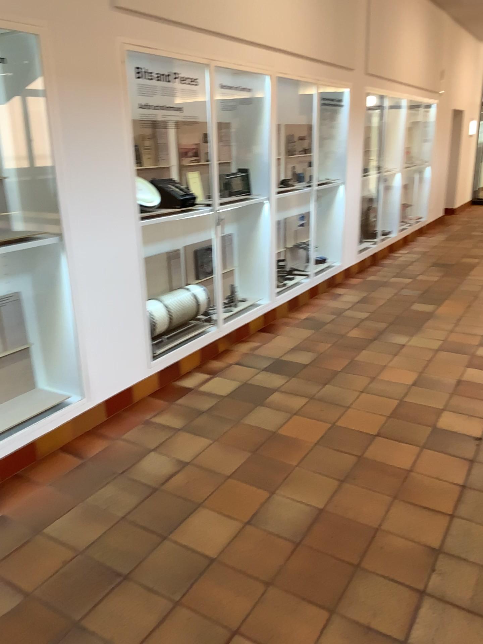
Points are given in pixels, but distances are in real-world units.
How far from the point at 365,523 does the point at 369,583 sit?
1.10ft

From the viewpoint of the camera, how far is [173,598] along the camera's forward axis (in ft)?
6.48

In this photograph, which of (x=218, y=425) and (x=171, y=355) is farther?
(x=171, y=355)

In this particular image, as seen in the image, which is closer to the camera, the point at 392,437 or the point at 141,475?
the point at 141,475

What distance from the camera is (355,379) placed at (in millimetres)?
3725

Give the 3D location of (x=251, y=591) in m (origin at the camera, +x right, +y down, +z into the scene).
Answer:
(0.04, 1.03, 2.00)

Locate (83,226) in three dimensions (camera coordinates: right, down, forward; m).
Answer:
(-0.87, -0.49, 2.96)

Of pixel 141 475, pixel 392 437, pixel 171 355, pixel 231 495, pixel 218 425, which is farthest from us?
pixel 171 355

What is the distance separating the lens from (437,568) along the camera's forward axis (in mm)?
2072

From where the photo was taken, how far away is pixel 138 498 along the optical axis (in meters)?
2.54

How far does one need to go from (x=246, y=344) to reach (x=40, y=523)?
7.74ft

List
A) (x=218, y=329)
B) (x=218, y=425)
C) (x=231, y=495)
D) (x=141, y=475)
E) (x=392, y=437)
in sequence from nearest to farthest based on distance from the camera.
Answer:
(x=231, y=495)
(x=141, y=475)
(x=392, y=437)
(x=218, y=425)
(x=218, y=329)

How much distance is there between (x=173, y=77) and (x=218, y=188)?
92cm

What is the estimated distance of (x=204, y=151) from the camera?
436 cm

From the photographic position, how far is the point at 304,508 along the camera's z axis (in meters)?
2.44

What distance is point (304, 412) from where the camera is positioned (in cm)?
330

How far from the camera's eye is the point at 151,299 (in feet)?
12.6

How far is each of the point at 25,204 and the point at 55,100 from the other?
60cm

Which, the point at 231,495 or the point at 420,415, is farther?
the point at 420,415

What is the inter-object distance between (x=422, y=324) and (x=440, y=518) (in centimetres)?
268

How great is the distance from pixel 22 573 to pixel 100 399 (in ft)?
4.14

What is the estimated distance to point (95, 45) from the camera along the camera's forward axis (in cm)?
285

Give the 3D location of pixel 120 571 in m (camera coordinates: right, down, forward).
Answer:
(-0.47, 1.01, 2.11)
